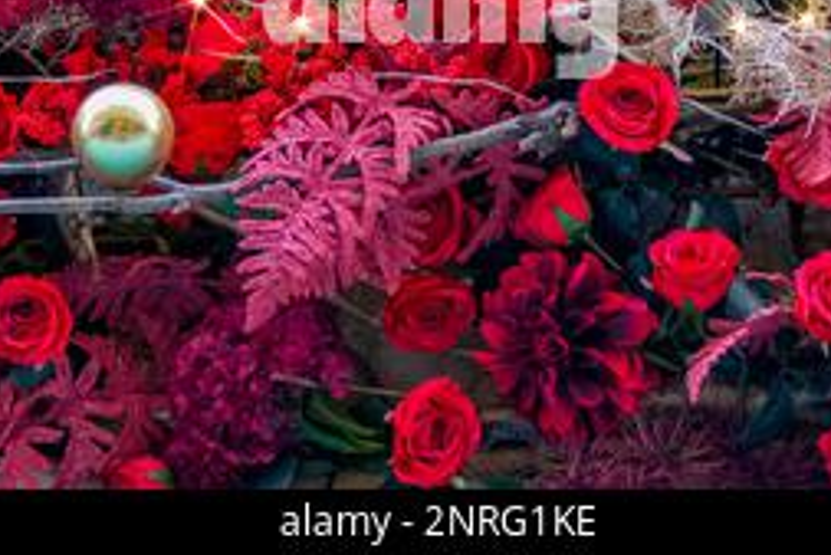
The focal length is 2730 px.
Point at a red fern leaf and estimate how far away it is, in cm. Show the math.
Position in the image: (333, 195)
Edge pixels: (257, 326), (389, 90)
Size in the image = √((389 - 257)² + (326 - 90)²) = 270 px
Actual size ≈ 15.1 cm
Depth = focal length · actual size / size in the image = 2730 · 15.1 / 270 = 152.7 cm
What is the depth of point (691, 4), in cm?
159.7
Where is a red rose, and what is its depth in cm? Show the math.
Position in the image: (435, 435)
Edge pixels: (418, 484), (451, 382)
Size in the image = √((451 - 418)² + (484 - 382)²) = 107 px
Actual size ≈ 6.1 cm
Depth = focal length · actual size / size in the image = 2730 · 6.1 / 107 = 155.6 cm
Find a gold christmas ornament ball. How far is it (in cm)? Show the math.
Position in the image: (123, 136)
Edge pixels: (119, 87), (126, 188)
Size in the image = √((126 - 119)² + (188 - 87)²) = 101 px
Actual size ≈ 5.7 cm
Depth = focal length · actual size / size in the image = 2730 · 5.7 / 101 = 154.1 cm
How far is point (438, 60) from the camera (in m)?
1.584
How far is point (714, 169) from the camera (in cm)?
165.0
